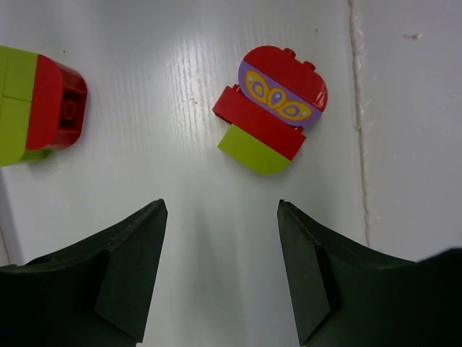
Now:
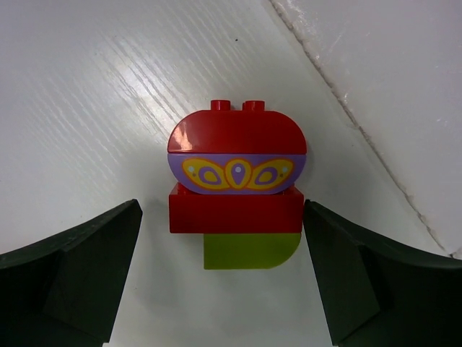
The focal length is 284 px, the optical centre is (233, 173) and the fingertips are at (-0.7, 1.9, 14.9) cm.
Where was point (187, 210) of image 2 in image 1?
[232, 101]
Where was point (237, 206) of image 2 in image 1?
[263, 118]
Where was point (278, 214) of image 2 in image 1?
[284, 139]
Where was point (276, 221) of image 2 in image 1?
[281, 143]
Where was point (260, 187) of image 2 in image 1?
[284, 115]
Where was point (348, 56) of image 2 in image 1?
[377, 79]
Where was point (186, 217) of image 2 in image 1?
[228, 106]
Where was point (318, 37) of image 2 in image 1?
[365, 58]
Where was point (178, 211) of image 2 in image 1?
[226, 99]
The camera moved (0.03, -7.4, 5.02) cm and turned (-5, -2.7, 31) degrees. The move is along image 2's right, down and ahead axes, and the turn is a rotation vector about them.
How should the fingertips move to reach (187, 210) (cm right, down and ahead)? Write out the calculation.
In image 1: (232, 101)
Lens distortion: small
With the camera's turn undone = (232, 101) rotated by (5, 2.7, -31) degrees = (200, 83)
Parallax in y = 83 - 210 = -127 px
Pixels from centre = 83 - 173 = -90 px
Depth = (focal length * move down - pixels from centre * move ahead) / parallax = (284 * (-7.4) - (-90) * 5.02) / (-127) = (-2101.6 - (-451.8)) / (-127) = -1649.8 / (-127) = 13.0 cm
Right of the camera = (x - centre x) * depth / focal length = (187 - 233) * 13.0 / 284 = -2.1 cm
Down from the camera = (y - centre y) * depth / focal length = (210 - 173) * 13.0 / 284 = 1.7 cm
From the fingertips = (right, down, depth) - fingertips = (-2.1, 1.7, 13.0) - (-0.7, 1.9, 14.9) = (-1.4, -0.2, -1.9) cm
Would closing now pinch that exact spot? maybe
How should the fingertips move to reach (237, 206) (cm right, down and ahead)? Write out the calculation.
In image 1: (263, 118)
Lens distortion: small
With the camera's turn undone = (263, 118) rotated by (5, 2.7, -31) degrees = (237, 81)
Parallax in y = 81 - 206 = -125 px
Pixels from centre = 81 - 173 = -92 px
Depth = (focal length * move down - pixels from centre * move ahead) / parallax = (284 * (-7.4) - (-92) * 5.02) / (-125) = (-2101.6 - (-461.84)) / (-125) = -1639.76 / (-125) = 13.1 cm
Right of the camera = (x - centre x) * depth / focal length = (237 - 233) * 13.1 / 284 = 0.2 cm
Down from the camera = (y - centre y) * depth / focal length = (206 - 173) * 13.1 / 284 = 1.5 cm
From the fingertips = (right, down, depth) - fingertips = (0.2, 1.5, 13.1) - (-0.7, 1.9, 14.9) = (0.9, -0.4, -1.8) cm
Would closing now pinch that exact spot? maybe
